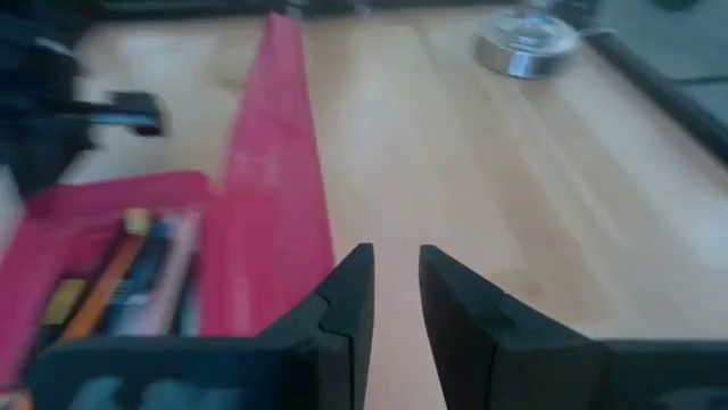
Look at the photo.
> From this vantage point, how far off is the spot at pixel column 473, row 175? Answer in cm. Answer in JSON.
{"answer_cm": 34.9}
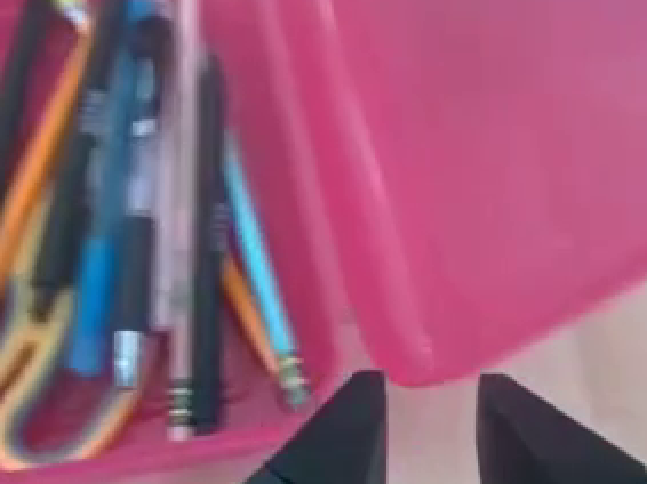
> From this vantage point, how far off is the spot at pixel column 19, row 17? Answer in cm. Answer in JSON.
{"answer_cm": 28.2}
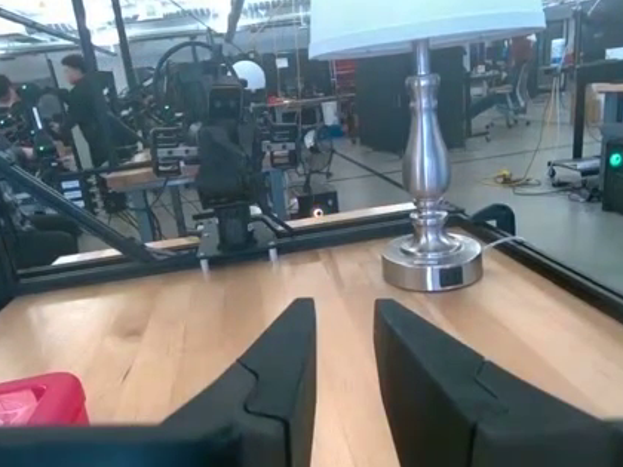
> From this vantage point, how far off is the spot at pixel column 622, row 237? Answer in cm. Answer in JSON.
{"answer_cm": 271.2}
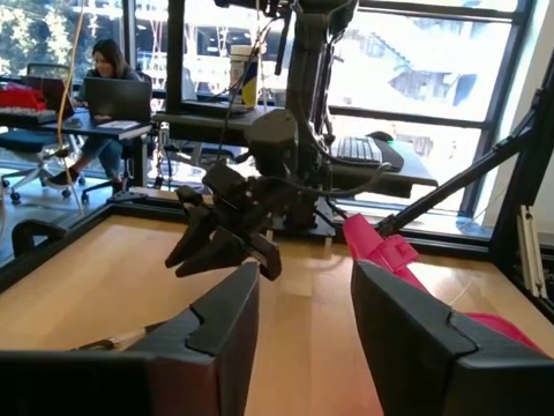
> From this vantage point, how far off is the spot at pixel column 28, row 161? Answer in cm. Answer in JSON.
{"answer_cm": 300.8}
